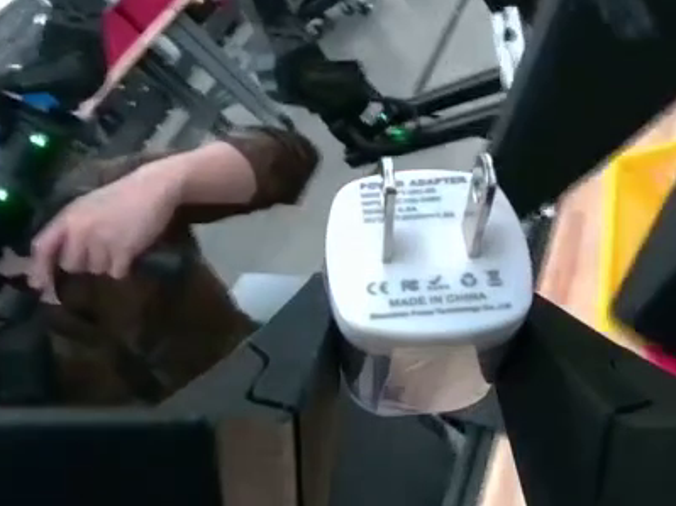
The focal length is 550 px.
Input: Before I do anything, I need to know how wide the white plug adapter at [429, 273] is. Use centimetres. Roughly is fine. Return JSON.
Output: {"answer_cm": 3}
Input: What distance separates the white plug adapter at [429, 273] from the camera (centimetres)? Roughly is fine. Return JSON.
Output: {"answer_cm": 8}
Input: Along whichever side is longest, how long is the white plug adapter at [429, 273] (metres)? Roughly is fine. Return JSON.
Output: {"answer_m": 0.04}
